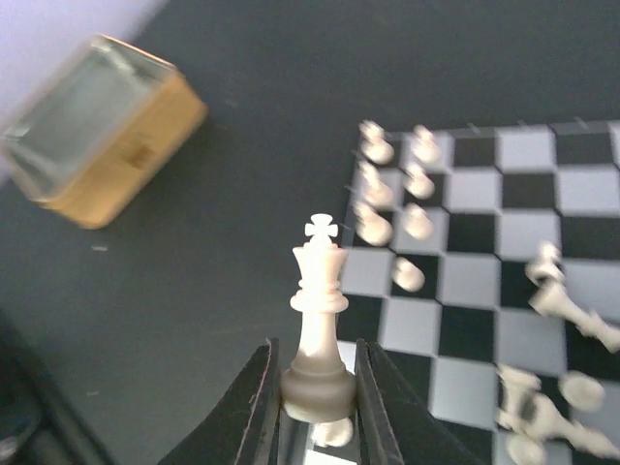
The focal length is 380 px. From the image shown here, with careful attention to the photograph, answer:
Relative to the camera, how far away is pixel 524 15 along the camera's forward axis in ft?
1.060

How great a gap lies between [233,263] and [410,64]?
23.8 cm

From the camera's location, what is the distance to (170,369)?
287 mm

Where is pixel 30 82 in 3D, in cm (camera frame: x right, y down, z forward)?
(-39.8, -21.8, 54.2)

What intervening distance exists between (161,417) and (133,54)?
15.94 inches

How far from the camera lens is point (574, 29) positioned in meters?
0.300

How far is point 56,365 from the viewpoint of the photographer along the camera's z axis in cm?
32.7

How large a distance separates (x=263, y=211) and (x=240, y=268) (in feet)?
0.174

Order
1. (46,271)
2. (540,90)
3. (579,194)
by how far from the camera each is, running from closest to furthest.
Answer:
(579,194)
(540,90)
(46,271)

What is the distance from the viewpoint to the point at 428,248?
243 millimetres

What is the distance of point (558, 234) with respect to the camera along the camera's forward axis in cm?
22.0

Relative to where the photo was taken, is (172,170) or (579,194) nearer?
(579,194)

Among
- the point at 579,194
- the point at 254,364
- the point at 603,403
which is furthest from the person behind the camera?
the point at 579,194

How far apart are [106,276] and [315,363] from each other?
329mm

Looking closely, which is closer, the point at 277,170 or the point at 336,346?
the point at 336,346

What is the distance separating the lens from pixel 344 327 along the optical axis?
239 millimetres

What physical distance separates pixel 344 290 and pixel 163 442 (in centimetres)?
16.7

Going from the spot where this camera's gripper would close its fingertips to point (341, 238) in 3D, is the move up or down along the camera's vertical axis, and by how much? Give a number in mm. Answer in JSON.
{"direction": "up", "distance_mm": 30}

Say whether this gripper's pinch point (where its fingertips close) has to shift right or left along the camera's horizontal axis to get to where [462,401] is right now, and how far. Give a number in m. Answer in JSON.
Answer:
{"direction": "right", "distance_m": 0.080}

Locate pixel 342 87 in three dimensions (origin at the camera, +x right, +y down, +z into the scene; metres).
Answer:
(0.035, -0.139, 0.359)

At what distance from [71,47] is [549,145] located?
0.642 m

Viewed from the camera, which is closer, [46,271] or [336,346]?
[336,346]

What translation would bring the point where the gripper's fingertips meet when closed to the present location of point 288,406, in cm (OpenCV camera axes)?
(-0.7, 0.6, -1.0)

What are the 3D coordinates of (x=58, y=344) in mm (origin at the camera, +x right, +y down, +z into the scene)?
(-223, 100, 338)

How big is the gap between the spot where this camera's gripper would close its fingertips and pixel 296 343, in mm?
173

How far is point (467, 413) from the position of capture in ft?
0.647

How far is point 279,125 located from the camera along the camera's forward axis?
36.5cm
